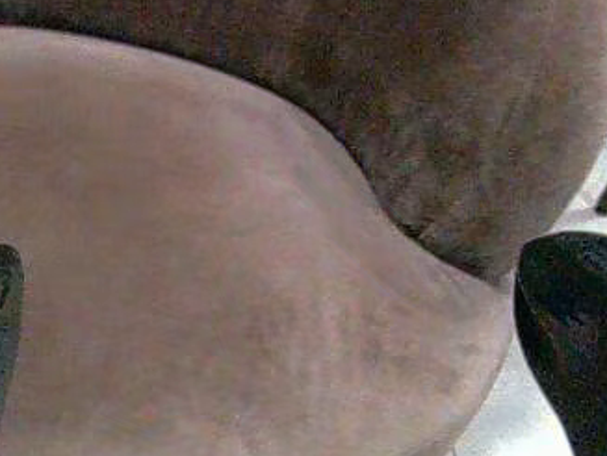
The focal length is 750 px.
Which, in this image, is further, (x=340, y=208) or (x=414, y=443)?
(x=340, y=208)

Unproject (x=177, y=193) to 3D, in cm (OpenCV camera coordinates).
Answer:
(-11.0, -2.9, 63.7)

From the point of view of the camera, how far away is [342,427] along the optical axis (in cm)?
55.9

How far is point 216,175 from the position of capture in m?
0.676

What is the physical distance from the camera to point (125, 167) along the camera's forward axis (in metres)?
0.643

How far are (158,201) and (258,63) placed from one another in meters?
0.283

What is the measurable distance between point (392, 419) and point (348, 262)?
138 millimetres

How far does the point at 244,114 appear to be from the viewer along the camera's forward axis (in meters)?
0.785

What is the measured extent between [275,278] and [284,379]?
86 millimetres

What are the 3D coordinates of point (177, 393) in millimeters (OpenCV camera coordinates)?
(-88, 114, 517)

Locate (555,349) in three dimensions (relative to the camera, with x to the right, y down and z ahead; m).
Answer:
(0.031, 0.015, 0.100)

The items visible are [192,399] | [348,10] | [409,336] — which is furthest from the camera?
[348,10]

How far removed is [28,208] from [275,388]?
0.776 feet

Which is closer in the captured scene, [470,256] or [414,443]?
[414,443]

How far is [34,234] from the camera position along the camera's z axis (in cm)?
55.9

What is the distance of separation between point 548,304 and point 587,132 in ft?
1.808

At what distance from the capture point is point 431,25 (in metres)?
0.672

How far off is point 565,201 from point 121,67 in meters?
0.459

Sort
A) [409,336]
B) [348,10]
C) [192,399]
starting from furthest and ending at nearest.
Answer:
[348,10] > [409,336] > [192,399]

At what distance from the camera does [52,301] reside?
0.527 metres

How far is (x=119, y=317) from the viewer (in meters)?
0.534

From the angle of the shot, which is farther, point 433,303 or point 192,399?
point 433,303

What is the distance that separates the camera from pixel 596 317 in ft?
0.292
